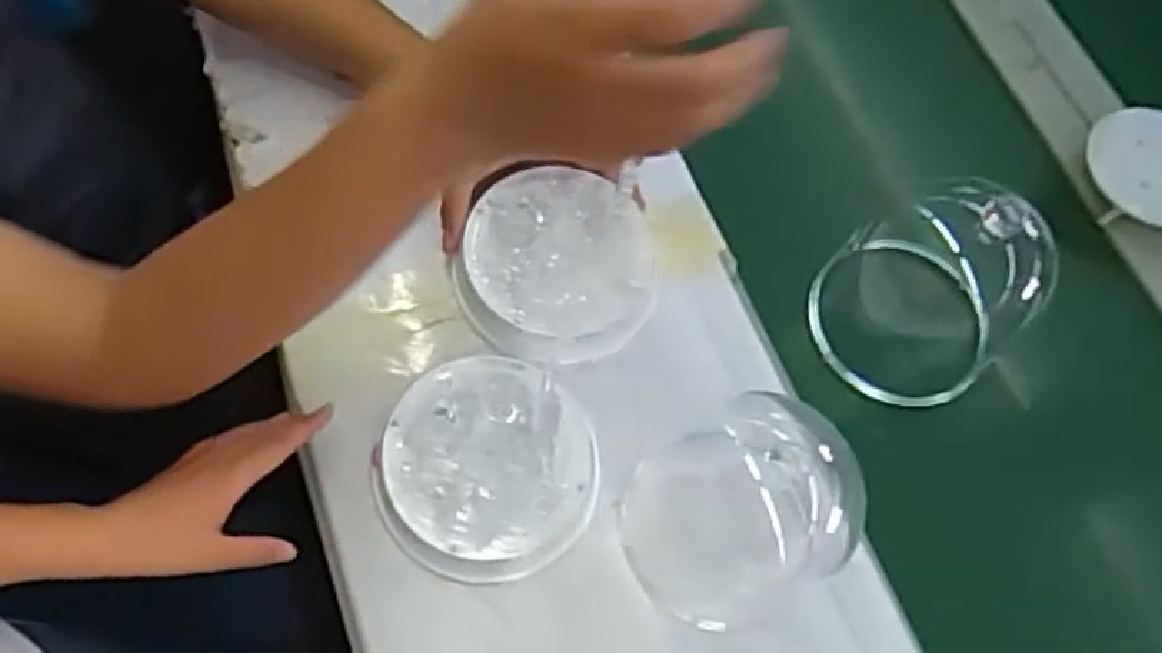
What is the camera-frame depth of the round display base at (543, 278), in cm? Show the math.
Edge pixels: (453, 268), (655, 268)
True size parallel to the image plane ≈ 14.6 cm
Size in the image = 655 - 453 = 202 px
Focal length ≈ 980 px
Distance = focal length · true size / size in the image = 980 · 14.6 / 202 = 70.8 cm
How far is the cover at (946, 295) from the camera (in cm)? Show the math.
Edge pixels: (1023, 198), (845, 385)
True size parallel to the image plane ≈ 17.3 cm
Size in the image = √((1023 - 845)² + (385 - 198)²) = 258 px
Distance = focal length · true size / size in the image = 980 · 17.3 / 258 = 65.7 cm
